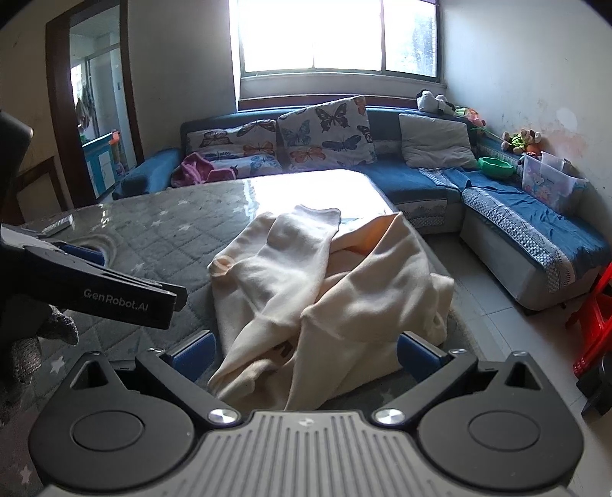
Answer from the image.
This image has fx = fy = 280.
Question: Which is nearer to us in this shot, pixel (326, 241) or pixel (236, 188)?
Answer: pixel (326, 241)

Question: Which is nearer in depth, pixel (126, 299) or pixel (494, 132)?
Answer: pixel (126, 299)

Question: Figure out whether pixel (431, 115) or pixel (157, 159) is nearer the camera.
Answer: pixel (157, 159)

Question: Distance from pixel (431, 115) to pixel (126, 299)? Report lengths in m.
Answer: ~2.37 metres

